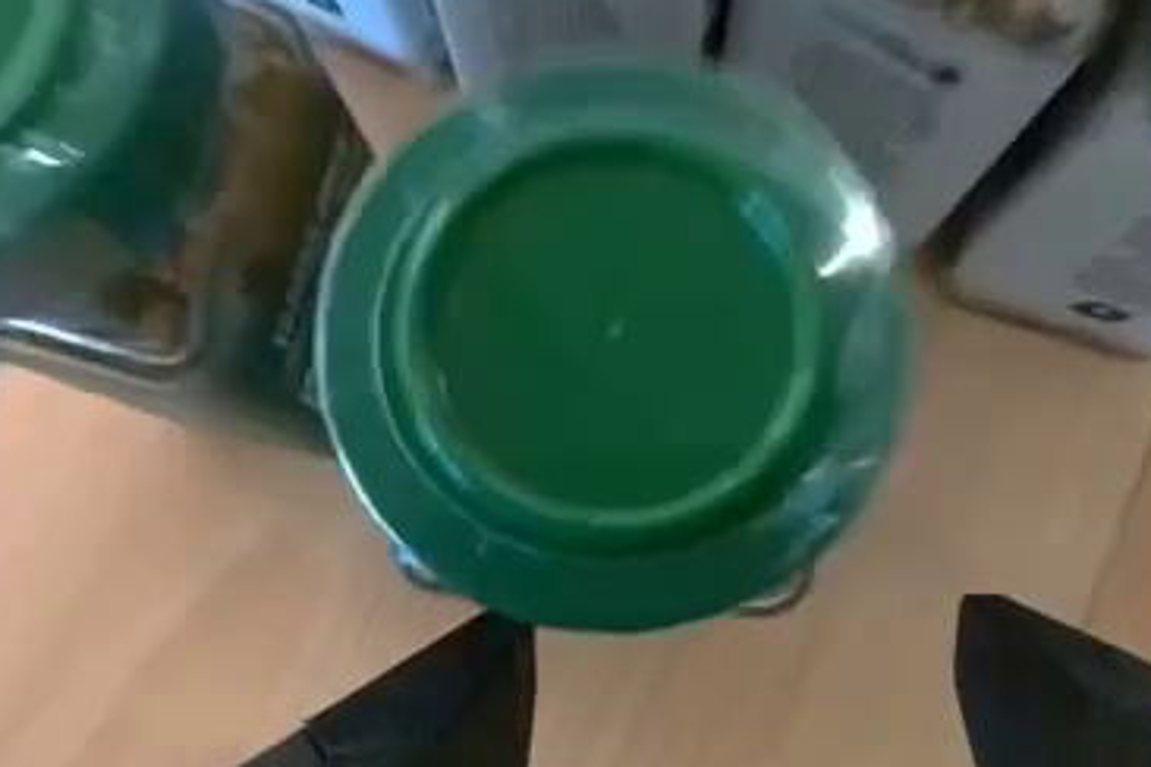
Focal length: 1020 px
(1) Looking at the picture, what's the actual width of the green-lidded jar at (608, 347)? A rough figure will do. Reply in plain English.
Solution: The real width of the green-lidded jar at (608, 347) is roughly 5 cm.
